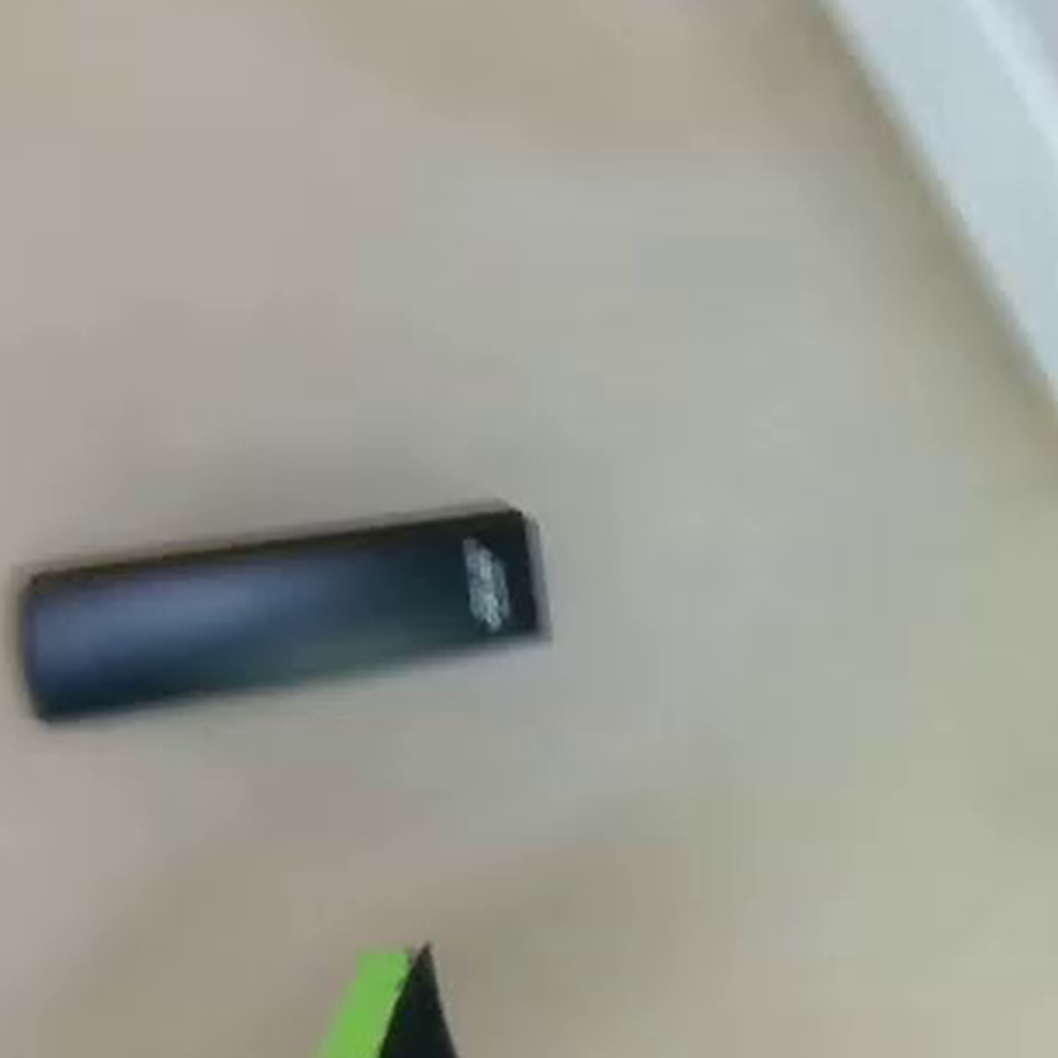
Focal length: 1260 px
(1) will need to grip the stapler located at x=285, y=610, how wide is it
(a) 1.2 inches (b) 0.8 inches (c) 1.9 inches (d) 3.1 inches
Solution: a
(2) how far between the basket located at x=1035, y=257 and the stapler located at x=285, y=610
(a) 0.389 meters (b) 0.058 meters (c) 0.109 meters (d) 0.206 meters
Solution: d
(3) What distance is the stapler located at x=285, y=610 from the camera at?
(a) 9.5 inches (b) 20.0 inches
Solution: a
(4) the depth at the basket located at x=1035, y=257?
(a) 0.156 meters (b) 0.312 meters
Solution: b
